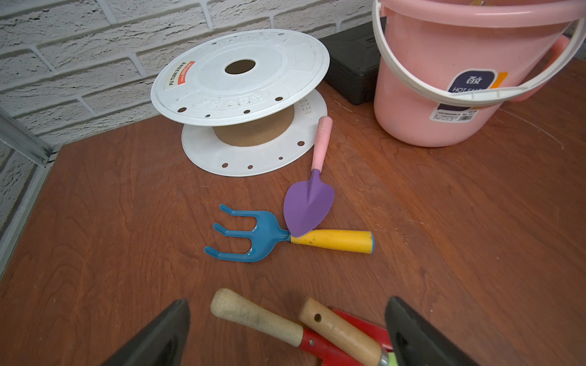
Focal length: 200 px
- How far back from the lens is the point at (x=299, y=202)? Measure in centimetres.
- 29.6 cm
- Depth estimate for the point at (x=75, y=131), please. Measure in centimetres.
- 47.6 cm
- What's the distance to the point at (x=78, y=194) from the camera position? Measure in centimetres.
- 36.6 cm
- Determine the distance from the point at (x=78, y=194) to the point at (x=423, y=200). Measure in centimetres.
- 56.8 cm
